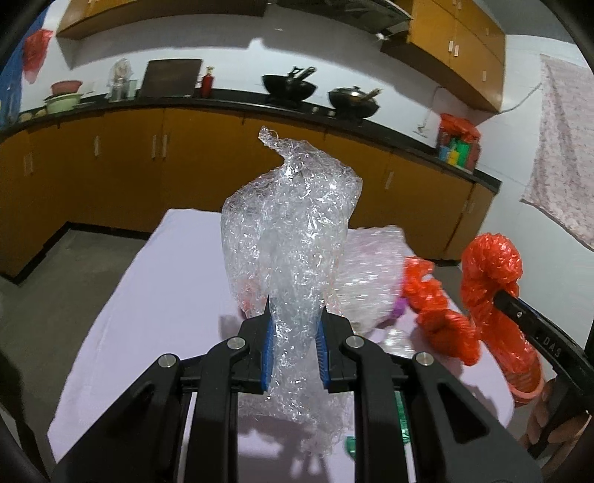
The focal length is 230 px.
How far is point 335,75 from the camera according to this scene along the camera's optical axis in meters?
1.262

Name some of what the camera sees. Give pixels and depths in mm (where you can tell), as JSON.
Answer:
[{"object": "crumpled clear plastic bag", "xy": [293, 230]}, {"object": "cloth", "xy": [564, 148]}, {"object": "white table", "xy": [148, 316], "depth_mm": 220}]

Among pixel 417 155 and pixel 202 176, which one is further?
pixel 417 155

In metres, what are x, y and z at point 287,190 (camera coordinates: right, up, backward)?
(-0.005, 0.030, -0.131)

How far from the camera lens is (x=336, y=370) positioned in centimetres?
6.6

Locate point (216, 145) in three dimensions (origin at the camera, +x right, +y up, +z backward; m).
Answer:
(-0.363, 0.434, -0.918)

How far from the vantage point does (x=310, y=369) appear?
0.356 ft

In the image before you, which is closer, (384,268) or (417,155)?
(384,268)

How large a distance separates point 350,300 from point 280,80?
3.712 ft

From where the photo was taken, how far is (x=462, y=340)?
0.229m

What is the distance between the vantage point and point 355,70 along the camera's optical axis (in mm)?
1248

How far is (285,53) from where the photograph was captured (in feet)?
3.732

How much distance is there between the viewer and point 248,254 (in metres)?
0.126

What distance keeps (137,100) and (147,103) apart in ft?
0.247

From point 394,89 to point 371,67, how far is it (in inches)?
9.66

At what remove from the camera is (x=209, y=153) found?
3.054 ft

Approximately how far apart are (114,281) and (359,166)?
1332mm

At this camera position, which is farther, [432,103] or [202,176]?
[432,103]
